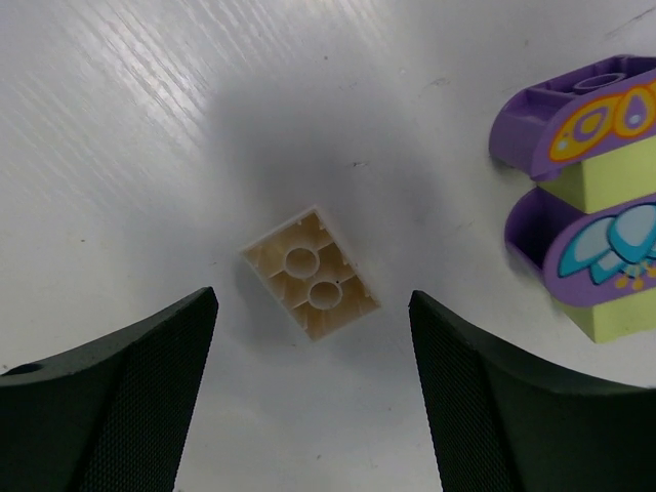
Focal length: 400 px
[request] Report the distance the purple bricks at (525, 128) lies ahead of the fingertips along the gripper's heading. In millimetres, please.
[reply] 27 millimetres ahead.
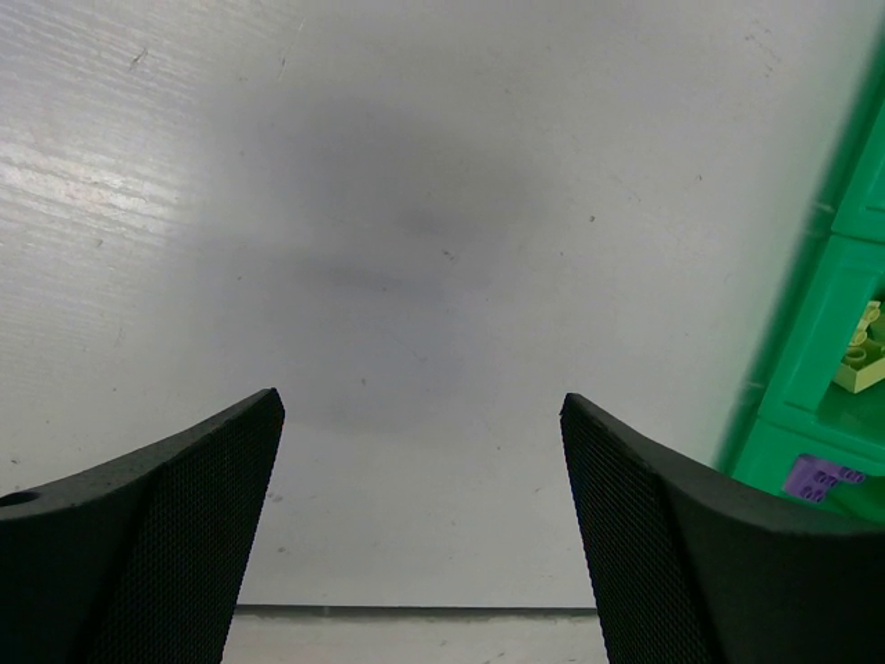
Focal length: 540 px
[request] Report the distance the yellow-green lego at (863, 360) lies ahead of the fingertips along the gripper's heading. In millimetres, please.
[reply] 132 millimetres ahead.
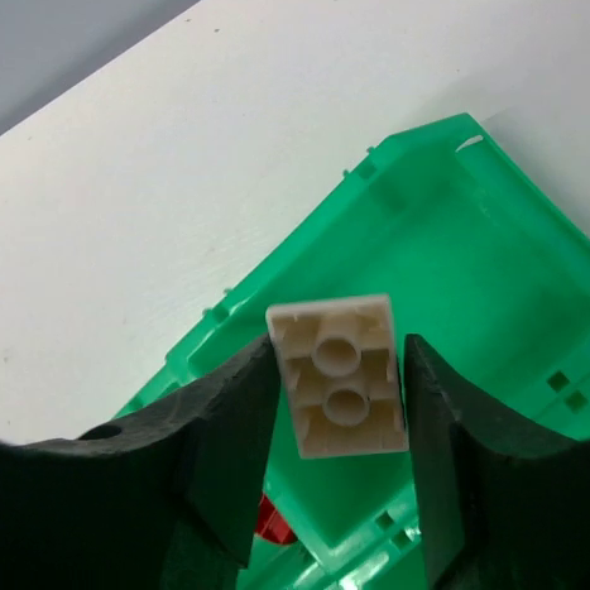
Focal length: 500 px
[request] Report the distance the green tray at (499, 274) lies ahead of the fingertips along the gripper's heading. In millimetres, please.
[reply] 93 millimetres ahead.
